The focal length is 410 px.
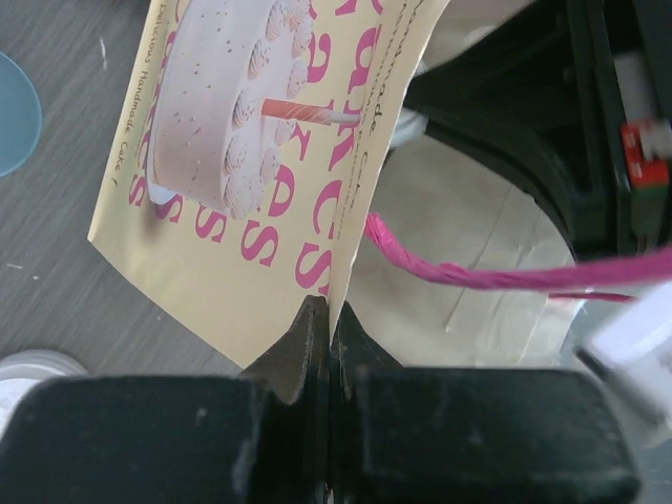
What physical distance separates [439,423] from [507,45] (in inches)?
7.43

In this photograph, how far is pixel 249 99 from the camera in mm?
163

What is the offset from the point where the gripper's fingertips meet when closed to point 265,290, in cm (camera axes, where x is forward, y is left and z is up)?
(0.9, 2.4, 0.4)

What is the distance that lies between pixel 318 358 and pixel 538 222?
184mm

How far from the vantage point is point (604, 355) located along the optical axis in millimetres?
96

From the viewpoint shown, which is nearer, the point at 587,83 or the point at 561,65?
the point at 587,83

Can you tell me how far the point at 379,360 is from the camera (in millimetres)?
88

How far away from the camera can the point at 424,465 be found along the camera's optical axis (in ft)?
0.097

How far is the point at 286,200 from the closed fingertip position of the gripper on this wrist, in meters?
0.043

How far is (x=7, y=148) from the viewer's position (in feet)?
0.988

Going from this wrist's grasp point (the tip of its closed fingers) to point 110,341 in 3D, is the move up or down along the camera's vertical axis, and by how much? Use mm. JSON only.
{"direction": "down", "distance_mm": 57}

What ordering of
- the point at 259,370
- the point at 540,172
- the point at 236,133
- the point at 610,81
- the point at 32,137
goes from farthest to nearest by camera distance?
the point at 32,137 → the point at 236,133 → the point at 540,172 → the point at 610,81 → the point at 259,370

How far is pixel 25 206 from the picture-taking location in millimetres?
329

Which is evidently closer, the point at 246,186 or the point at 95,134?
the point at 246,186

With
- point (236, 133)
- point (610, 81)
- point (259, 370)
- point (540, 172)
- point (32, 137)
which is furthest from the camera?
point (32, 137)

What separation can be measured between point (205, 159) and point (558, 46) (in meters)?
0.146

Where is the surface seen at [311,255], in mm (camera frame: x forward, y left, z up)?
(147, 9, -1)

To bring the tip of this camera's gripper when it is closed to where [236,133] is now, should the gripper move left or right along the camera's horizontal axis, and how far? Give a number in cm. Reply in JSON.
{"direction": "left", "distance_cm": 3.7}

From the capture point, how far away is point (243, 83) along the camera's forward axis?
16.4cm

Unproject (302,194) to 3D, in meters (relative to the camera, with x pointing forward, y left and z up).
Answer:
(0.153, 0.013, 0.022)

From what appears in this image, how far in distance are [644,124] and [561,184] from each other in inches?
1.02

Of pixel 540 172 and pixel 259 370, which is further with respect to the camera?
pixel 540 172

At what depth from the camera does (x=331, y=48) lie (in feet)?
0.493

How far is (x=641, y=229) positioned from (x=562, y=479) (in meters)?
0.124

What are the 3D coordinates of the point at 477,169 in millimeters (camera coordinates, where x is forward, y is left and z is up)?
(249, -85, 51)

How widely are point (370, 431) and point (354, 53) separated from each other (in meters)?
0.140

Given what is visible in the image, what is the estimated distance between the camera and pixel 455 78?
188 millimetres
